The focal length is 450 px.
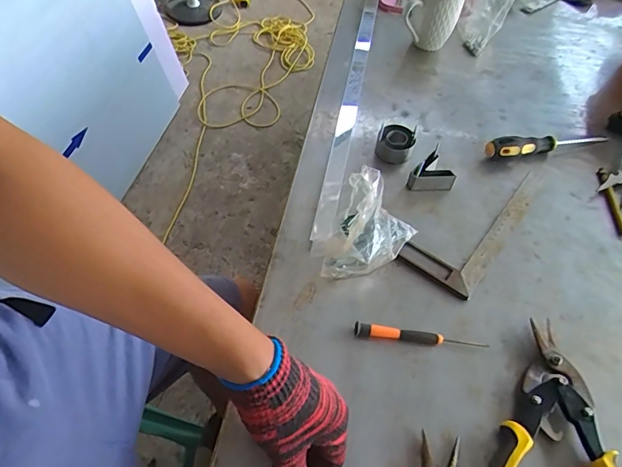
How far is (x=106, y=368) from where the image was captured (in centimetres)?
47.9

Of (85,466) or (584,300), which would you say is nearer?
(85,466)

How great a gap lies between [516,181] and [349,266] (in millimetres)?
300

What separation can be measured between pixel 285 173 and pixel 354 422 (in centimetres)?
124.4

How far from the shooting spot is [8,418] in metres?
0.373

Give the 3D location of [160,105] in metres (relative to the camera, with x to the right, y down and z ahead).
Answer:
(-0.577, -0.492, 1.723)

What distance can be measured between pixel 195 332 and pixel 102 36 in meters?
1.541

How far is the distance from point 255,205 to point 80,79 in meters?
0.741

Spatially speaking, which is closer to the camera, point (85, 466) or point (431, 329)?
point (85, 466)

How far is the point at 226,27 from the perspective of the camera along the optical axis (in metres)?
2.127

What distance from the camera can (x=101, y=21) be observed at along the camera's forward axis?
1.494 meters

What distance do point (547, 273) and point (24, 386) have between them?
576 millimetres

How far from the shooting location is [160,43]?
1.715m

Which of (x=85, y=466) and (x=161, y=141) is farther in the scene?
(x=161, y=141)

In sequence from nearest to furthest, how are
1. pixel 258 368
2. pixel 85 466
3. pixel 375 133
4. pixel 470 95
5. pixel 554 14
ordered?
1. pixel 258 368
2. pixel 85 466
3. pixel 375 133
4. pixel 470 95
5. pixel 554 14

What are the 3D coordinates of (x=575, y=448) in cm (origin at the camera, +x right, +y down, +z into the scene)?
(25.6, 20.8, 43.5)

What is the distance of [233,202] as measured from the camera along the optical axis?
156.1 cm

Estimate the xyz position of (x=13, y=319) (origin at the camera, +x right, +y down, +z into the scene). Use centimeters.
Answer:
(-28.8, 8.3, 43.5)

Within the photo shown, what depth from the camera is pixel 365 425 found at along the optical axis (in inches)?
17.58

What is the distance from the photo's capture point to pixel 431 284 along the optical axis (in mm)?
537

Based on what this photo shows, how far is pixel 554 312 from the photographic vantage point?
522 mm

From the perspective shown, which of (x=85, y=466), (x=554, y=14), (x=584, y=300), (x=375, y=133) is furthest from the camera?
(x=554, y=14)

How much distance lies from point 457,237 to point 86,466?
0.476 meters
